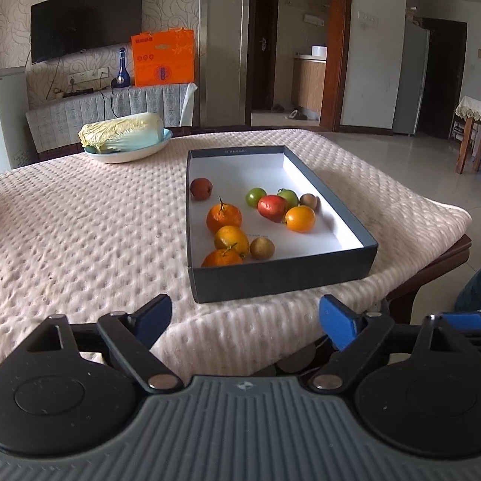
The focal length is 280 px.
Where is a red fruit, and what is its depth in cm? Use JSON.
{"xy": [270, 206], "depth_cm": 32.5}
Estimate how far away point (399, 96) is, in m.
2.58
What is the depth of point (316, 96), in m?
2.89
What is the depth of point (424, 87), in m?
2.64
